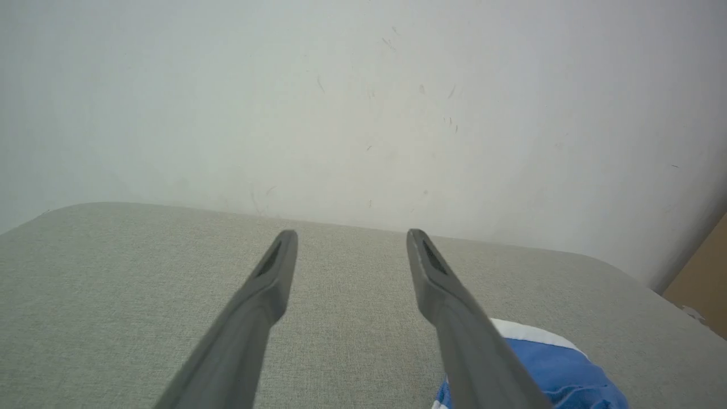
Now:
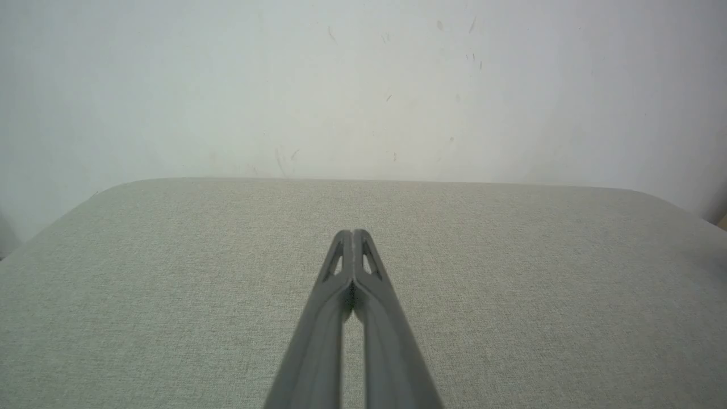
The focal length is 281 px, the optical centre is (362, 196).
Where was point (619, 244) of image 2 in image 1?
[577, 317]
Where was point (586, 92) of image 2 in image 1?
[550, 162]
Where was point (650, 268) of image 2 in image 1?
[605, 344]
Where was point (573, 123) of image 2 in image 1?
[538, 189]
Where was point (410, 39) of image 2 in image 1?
[394, 97]
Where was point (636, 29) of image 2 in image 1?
[596, 112]
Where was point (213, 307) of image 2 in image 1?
[156, 366]
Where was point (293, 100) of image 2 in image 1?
[275, 139]
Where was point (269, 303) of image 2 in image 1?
hidden
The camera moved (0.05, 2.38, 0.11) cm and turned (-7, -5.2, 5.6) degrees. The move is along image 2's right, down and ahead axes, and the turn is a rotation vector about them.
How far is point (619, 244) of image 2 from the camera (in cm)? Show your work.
Match in image 1: (577, 317)
Lens distortion: too large to triangulate
Depth ≈ 33.2 cm
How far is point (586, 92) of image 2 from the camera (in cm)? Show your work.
Match in image 1: (550, 162)
Lens distortion: small
Without the rotation = (550, 162) rotated by (7, 5.2, -5.6) degrees = (589, 101)
Disparity in y = 101 - 92 = 9 px, too small to triangulate
Depth ≈ 59.9 cm
